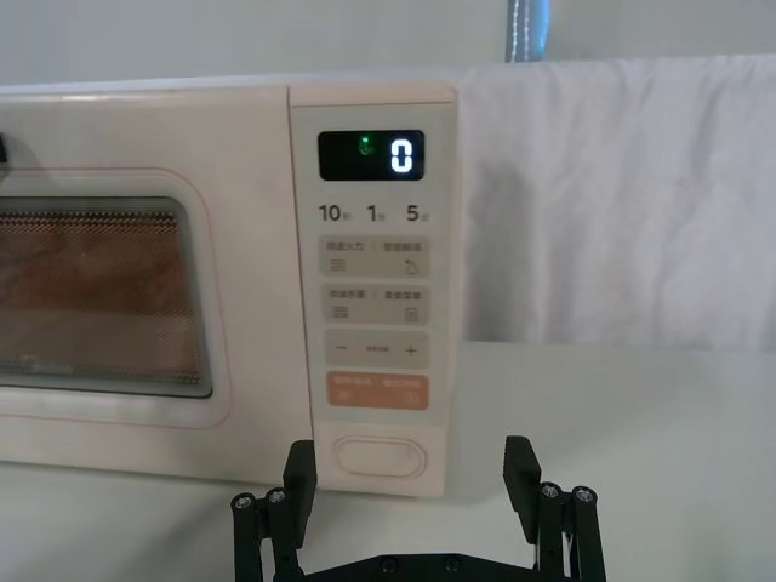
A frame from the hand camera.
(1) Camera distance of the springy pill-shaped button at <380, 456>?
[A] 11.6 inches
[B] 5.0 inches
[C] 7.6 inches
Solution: [A]
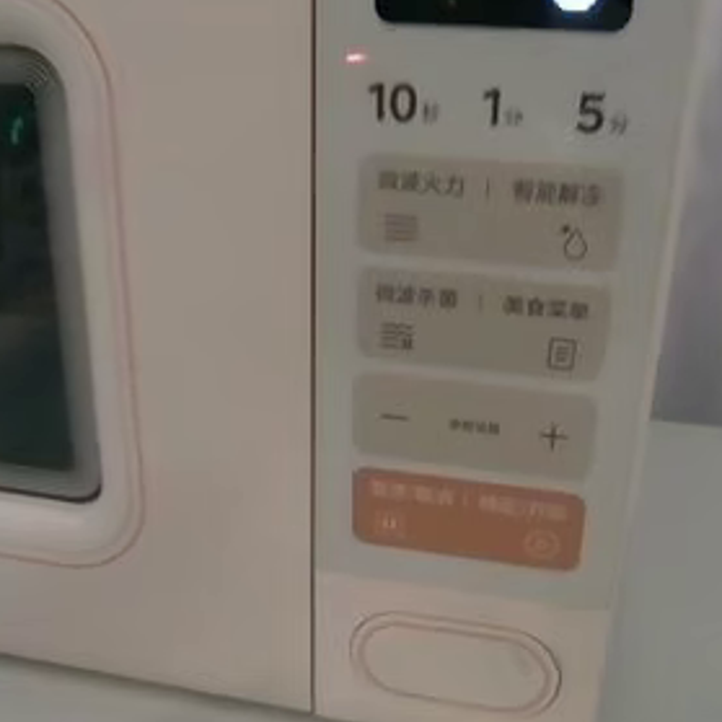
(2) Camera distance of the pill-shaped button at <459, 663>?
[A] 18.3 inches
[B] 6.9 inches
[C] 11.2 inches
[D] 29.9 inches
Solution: [C]
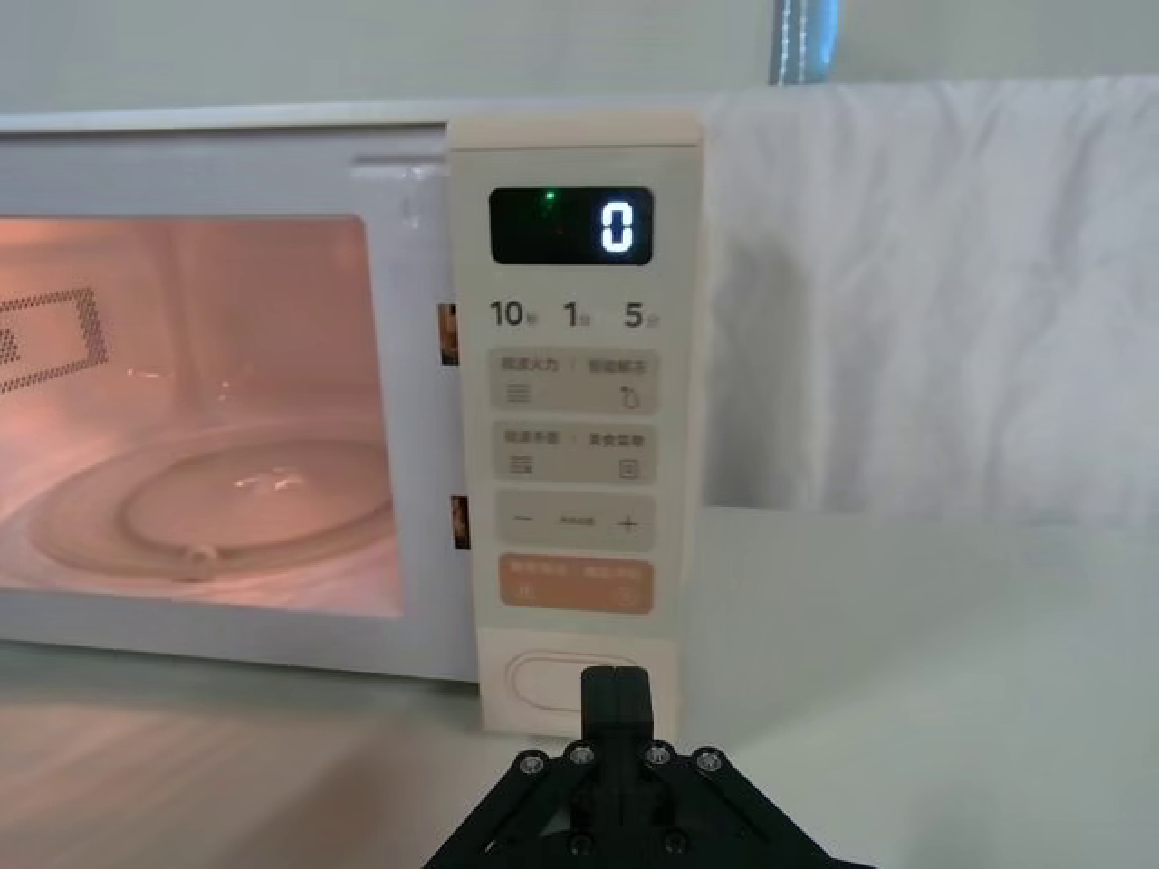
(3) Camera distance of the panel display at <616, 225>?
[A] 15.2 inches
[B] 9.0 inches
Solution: [B]
